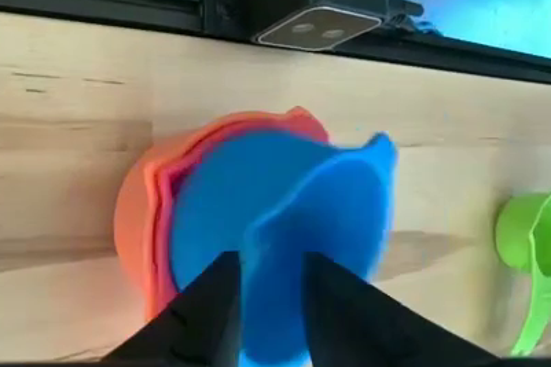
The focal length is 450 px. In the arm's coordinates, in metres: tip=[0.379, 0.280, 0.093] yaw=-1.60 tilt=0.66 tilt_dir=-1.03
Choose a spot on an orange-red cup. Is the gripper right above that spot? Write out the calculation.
Orange-red cup: at (139, 219)
Spot straight below the gripper: (129, 232)
Error right in the image ≈ -0.012 m (measured parallel to the ground, though from here the point appears right of the landing spot)
Error up in the image ≈ 0.009 m
Image right, in the arm's axes = (cos(yaw), sin(yaw)) = (cos(-1.60), sin(-1.60)) = (-0.029, -1.000)
Image up, in the arm's axes = (-sin(yaw), cos(yaw)) = (1.000, -0.029)
Move = error right · image right + error up · image up = -0.012 · (-0.029, -1.000) + 0.009 · (1.000, -0.029) = (0.009, 0.012) m
Target = tip + move = (0.379, 0.280) + (0.009, 0.012) = (0.388, 0.292) m
Length of the move = √(0.009² + 0.012²) = 0.015 m
Lined up (within 0.02 m)? 0.015 < 0.02, so yes
